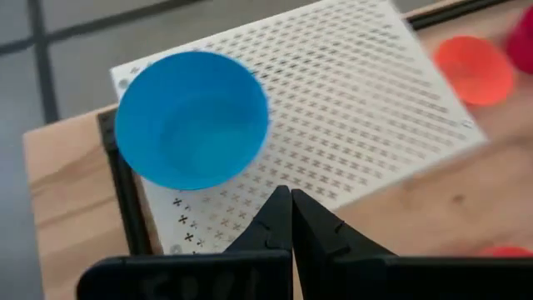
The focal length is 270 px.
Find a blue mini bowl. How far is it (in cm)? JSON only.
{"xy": [191, 121], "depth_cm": 24.9}
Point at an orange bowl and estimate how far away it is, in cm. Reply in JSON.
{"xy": [472, 62], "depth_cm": 43.2}
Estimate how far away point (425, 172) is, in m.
0.393
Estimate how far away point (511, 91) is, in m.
0.438
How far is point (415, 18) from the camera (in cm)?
46.3
